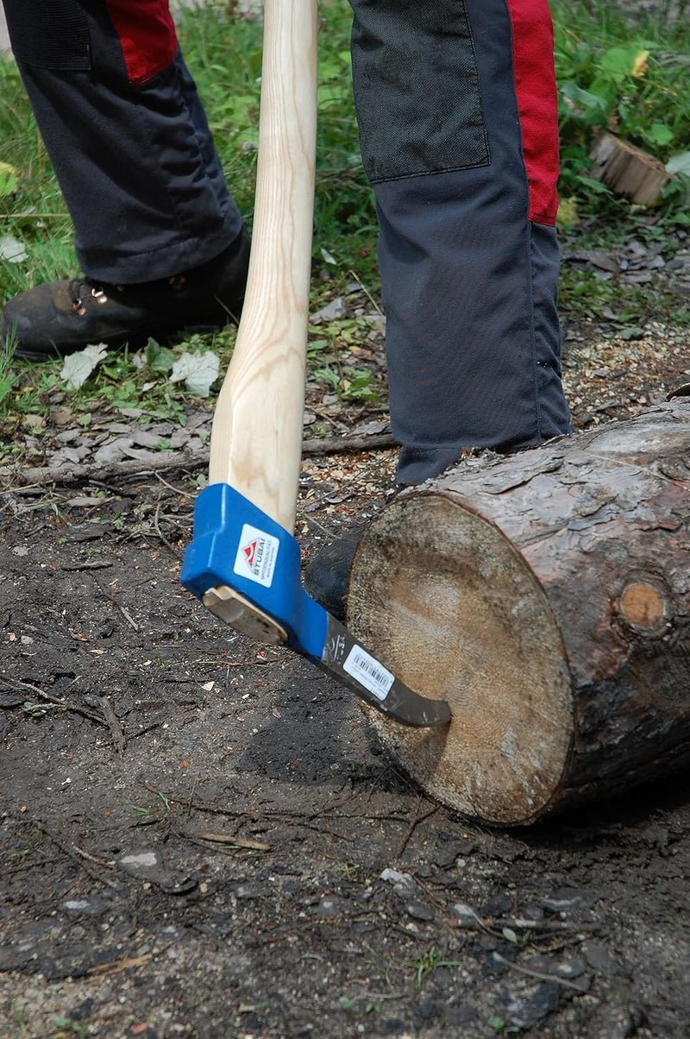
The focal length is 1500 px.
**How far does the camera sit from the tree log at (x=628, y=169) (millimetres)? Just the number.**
1871

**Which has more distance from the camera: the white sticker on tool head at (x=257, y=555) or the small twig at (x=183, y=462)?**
small twig

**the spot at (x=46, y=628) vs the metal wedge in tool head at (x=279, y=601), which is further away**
spot at (x=46, y=628)

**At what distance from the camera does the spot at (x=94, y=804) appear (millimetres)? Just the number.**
1047

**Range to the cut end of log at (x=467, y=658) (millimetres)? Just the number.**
1007

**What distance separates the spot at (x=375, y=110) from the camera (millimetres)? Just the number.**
1175

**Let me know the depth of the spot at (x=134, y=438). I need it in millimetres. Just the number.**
1504

